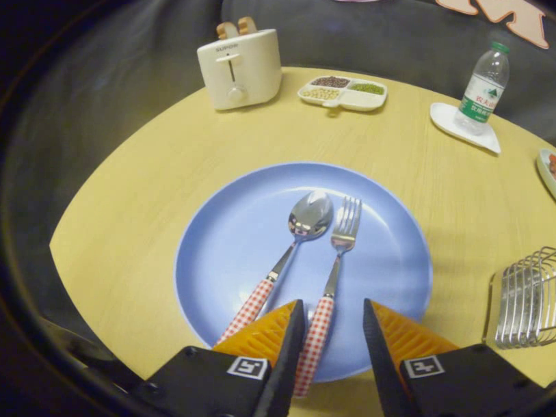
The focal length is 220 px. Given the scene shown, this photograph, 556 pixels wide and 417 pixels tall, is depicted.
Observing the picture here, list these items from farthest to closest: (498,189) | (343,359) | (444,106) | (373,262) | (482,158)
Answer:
(444,106), (482,158), (498,189), (373,262), (343,359)

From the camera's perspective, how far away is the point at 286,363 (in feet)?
0.245

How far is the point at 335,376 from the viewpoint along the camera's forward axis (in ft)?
0.342

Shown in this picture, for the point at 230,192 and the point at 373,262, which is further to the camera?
the point at 230,192

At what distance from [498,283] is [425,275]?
9.3cm

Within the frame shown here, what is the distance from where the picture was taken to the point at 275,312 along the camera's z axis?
0.128m

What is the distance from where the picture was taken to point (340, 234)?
0.619 ft

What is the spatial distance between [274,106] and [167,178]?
0.761 feet

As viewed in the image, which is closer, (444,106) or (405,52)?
(444,106)

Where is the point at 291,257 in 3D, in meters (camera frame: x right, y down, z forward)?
(0.010, 0.047, 0.187)

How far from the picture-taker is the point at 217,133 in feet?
1.126

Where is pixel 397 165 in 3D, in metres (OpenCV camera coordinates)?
(0.143, -0.064, 0.241)

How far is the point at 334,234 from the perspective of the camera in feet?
0.622

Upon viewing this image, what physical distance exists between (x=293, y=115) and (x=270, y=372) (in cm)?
37.2

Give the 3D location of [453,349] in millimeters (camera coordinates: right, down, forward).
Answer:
(69, 72, 55)

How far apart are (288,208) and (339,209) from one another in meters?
0.048

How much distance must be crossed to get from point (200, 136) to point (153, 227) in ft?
0.629

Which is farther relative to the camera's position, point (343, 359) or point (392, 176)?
point (392, 176)

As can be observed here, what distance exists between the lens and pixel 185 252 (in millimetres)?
188

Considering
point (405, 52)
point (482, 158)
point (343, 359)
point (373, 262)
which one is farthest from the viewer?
point (405, 52)

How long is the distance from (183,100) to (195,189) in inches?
15.98

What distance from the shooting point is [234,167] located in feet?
0.919

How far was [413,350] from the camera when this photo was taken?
6.5cm
